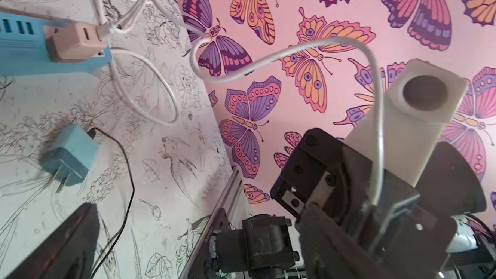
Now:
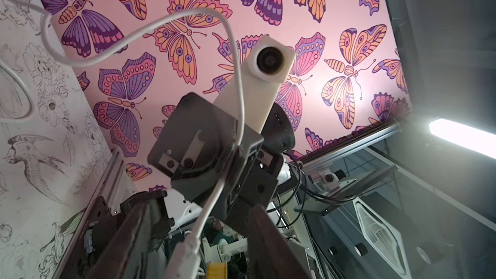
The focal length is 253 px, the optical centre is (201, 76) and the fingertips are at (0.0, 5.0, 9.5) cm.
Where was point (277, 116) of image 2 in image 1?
[452, 164]
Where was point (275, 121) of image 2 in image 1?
[448, 170]
